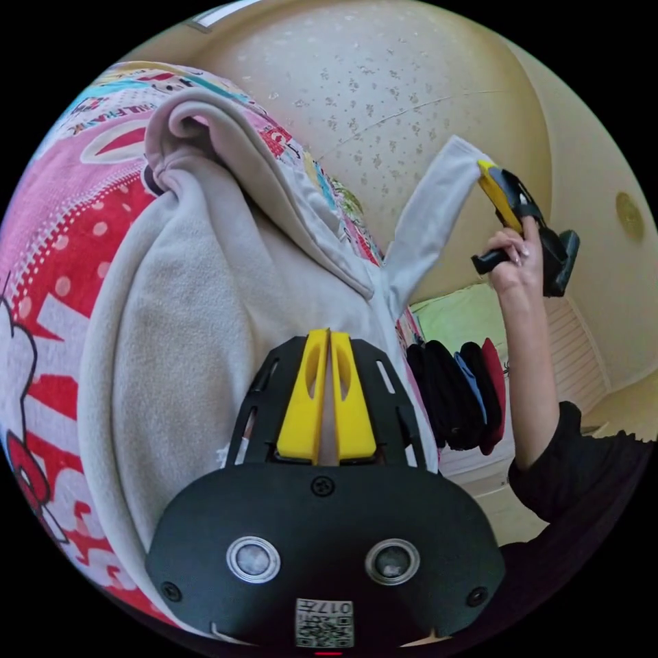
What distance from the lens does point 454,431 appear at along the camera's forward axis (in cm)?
46.3

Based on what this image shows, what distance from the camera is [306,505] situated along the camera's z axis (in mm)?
41

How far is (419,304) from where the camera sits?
2170 millimetres

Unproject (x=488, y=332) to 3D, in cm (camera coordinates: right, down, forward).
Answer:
(182.1, -4.1, 182.1)

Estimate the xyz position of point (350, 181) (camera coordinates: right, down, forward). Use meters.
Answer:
(0.129, -1.062, 1.083)

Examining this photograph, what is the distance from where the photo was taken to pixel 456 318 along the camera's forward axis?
198.7cm

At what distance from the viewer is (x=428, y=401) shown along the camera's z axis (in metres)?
0.518

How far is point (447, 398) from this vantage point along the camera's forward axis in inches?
19.70

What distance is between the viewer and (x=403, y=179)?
1096 mm

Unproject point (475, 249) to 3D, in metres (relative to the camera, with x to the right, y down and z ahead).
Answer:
(1.559, -0.930, 1.640)

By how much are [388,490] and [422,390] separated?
578 mm

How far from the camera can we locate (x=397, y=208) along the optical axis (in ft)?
4.203

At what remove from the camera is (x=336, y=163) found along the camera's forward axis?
3.177 ft

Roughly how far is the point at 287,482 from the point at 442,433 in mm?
605

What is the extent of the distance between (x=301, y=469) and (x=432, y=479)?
0.134 feet
